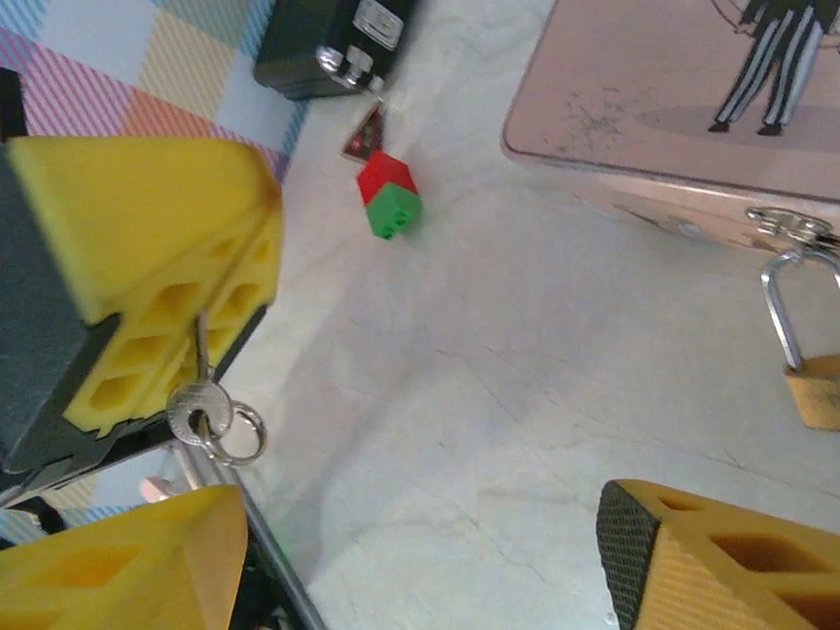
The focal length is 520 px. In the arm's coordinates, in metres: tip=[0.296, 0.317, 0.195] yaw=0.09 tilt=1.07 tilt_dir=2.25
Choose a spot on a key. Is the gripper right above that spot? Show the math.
Key: at (198, 410)
Where the gripper would land: (736, 506)
Error right in the picture ≈ -0.047 m
Error up in the picture ≈ 0.021 m
Picture right, in the arm's axes = (cos(yaw), sin(yaw)) = (cos(0.09), sin(0.09)) = (0.996, 0.090)
Picture up, in the arm's axes = (-sin(yaw), cos(yaw)) = (-0.090, 0.996)
Move = error right × picture right + error up × picture up = -0.047 × (0.996, 0.090) + 0.021 × (-0.090, 0.996) = (-0.049, 0.017) m
Target = tip + move = (0.296, 0.317) + (-0.049, 0.017) = (0.247, 0.334) m
Distance to move = √((-0.049)² + 0.017²) = 0.052 m
Lined up (within 0.02 m)? 0.052 ≥ 0.02, so no
